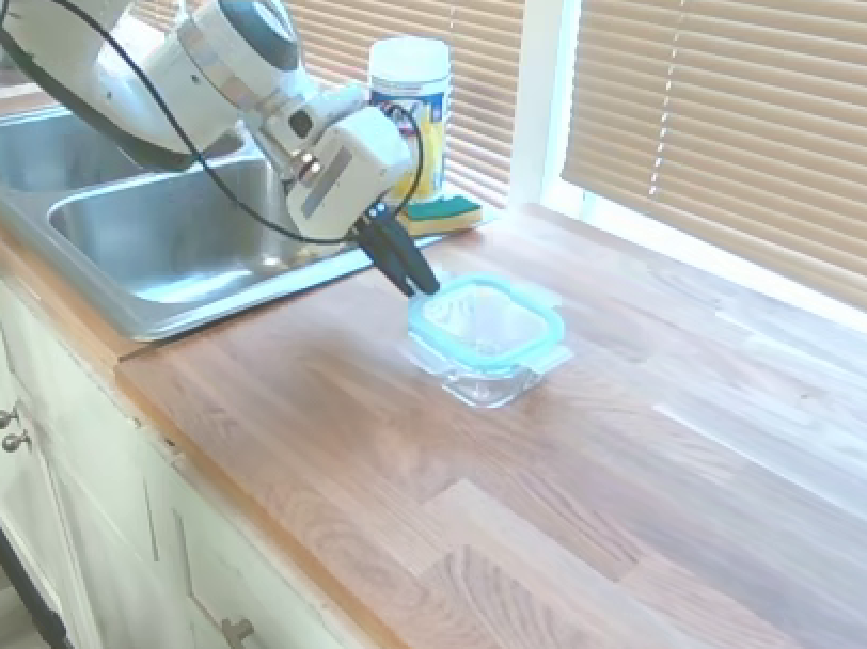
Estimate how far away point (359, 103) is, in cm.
77.3
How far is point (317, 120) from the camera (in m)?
0.753
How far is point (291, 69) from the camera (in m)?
0.757
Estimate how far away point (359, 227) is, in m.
0.833
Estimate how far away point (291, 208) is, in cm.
89.7
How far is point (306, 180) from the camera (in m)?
0.820
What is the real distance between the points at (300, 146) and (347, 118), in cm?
5.9
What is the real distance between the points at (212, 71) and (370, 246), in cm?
23.0
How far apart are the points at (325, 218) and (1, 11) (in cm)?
38.1
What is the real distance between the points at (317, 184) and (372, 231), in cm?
7.7
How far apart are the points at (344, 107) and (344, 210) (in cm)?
10.6
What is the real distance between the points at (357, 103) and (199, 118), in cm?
14.4
